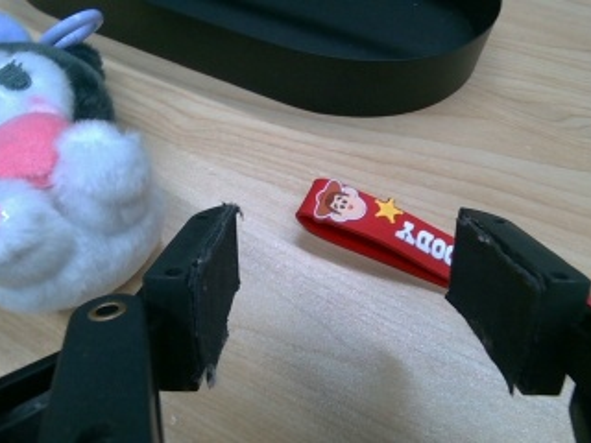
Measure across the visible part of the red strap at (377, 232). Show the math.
True size ≈ 2.2 cm
Edges: (368, 257), (391, 199)
Apparent size = √((391 − 368)² + (257 − 199)²) = 62 px
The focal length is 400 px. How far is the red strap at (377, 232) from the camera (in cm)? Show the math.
Depth = focal length × true size ÷ apparent size = 400 × 2.2 ÷ 62 = 14.2 cm
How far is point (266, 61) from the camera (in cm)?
17.8
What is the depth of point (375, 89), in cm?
17.6
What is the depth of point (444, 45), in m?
0.224
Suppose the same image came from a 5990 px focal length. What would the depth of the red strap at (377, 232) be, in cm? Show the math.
Depth = focal length × true size ÷ apparent size = 5990 × 2.2 ÷ 62 = 212.5 cm
